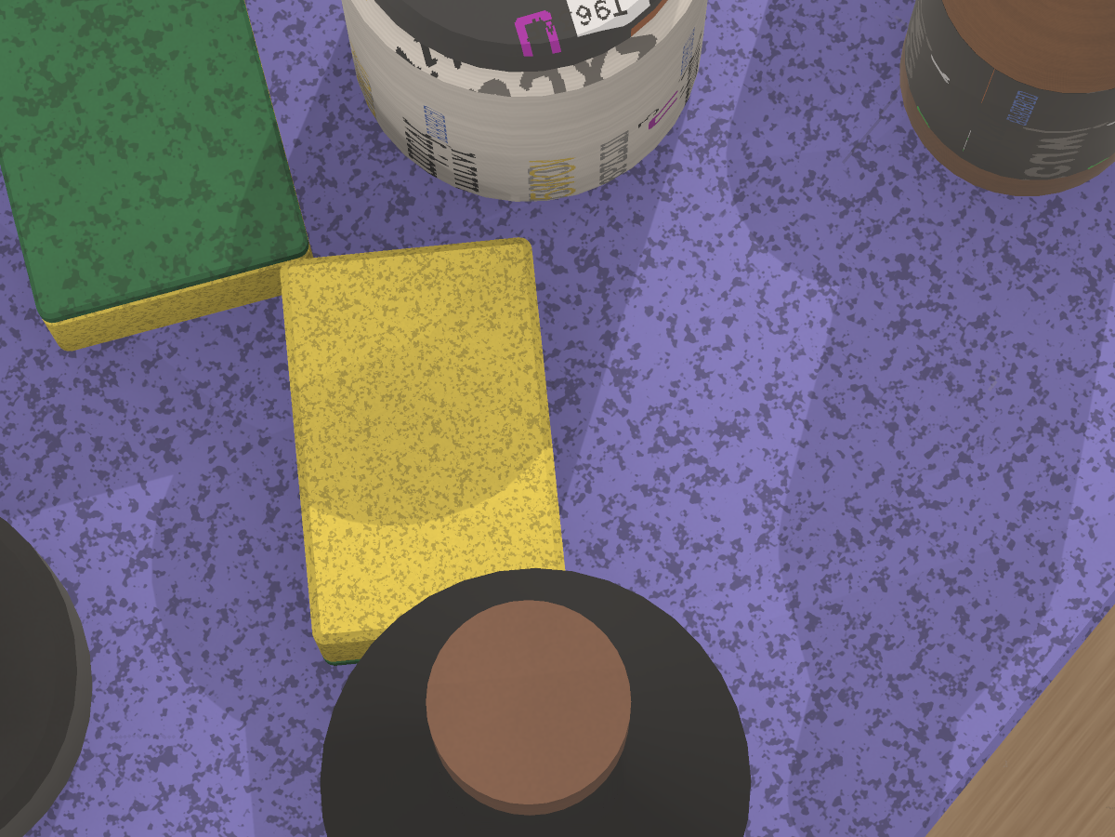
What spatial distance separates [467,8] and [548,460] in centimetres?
11.1

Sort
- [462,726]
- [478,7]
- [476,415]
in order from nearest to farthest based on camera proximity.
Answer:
[462,726], [478,7], [476,415]

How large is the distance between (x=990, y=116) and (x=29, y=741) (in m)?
0.250

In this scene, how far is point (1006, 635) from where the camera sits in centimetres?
85.3

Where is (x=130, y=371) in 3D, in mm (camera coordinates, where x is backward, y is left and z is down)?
(-866, 99, -11)

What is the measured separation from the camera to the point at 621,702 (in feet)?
1.799

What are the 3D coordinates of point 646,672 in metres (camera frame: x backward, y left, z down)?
(-0.633, -0.015, 0.043)

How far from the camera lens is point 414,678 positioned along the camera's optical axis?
0.634 metres

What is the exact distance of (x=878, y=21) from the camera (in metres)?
0.882

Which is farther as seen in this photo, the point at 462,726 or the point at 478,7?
the point at 478,7

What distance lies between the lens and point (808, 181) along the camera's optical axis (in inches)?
34.43

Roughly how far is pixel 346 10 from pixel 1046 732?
835 mm

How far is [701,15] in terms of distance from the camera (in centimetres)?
81.9

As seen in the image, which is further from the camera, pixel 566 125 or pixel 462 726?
pixel 566 125

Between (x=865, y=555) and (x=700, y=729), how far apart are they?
0.221 metres

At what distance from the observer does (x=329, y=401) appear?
826 mm

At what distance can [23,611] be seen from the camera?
82.0 cm

